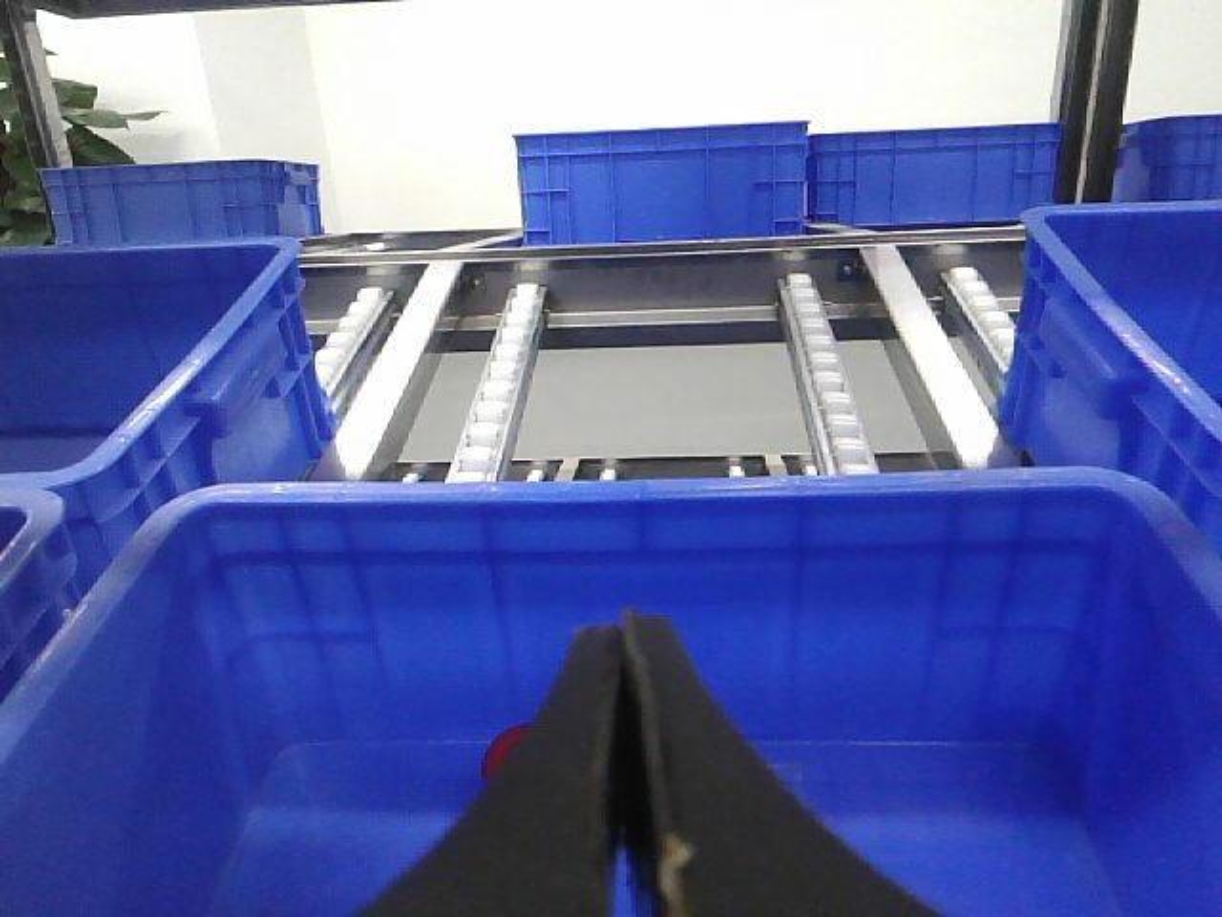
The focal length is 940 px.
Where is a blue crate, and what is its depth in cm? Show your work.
Pixel: (722, 180)
Edges: (522, 191), (805, 177)
Size in pixels = √((805 - 522)² + (191 - 177)²) = 283 px
Real size ≈ 41.9 cm
Depth = focal length · real size / size in pixels = 940 · 41.9 / 283 = 139.2 cm
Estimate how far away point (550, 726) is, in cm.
8.8
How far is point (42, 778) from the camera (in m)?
0.32
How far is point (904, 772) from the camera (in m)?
0.47
